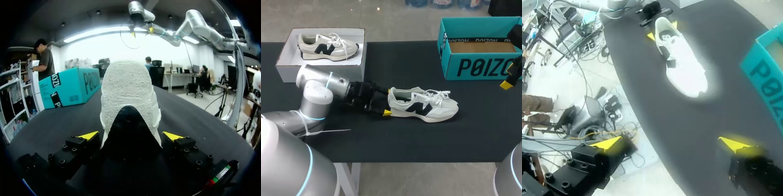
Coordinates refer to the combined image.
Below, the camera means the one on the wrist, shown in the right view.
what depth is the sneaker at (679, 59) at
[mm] 362 millimeters.
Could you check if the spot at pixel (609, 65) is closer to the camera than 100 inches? Yes.
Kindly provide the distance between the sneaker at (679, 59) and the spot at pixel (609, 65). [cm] 133.7 centimeters.
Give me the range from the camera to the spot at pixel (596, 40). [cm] 171.5 centimeters.
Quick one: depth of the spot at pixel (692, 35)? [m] 0.465 meters.
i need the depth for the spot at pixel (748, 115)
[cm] 34.2 centimeters.
